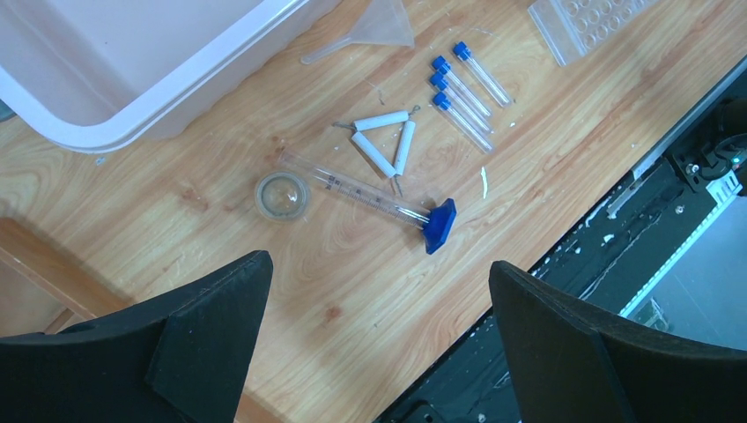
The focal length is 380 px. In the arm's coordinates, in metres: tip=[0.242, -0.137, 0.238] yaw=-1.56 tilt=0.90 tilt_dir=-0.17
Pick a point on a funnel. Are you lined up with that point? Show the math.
Funnel: pixel (382, 26)
Going straight down, the gripper lands at: (330, 235)
Offset right in the image ~ 0.045 m
Offset up in the image ~ 0.205 m
Image right, in the arm's axes = (cos(yaw), sin(yaw)) = (cos(-1.56), sin(-1.56)) = (0.011, -1.000)
Image up, in the arm's axes = (-sin(yaw), cos(yaw)) = (1.000, 0.011)
Move = offset right * image right + offset up * image up = 0.045 * (0.011, -1.000) + 0.205 * (1.000, 0.011) = (0.205, -0.043) m
Goal = tip + move = (0.242, -0.137) + (0.205, -0.043) = (0.447, -0.180) m
Distance to move = sqrt(0.205**2 + (-0.043)**2) = 0.209 m
Lined up (within 0.02 m)? 0.209 >= 0.02, so no
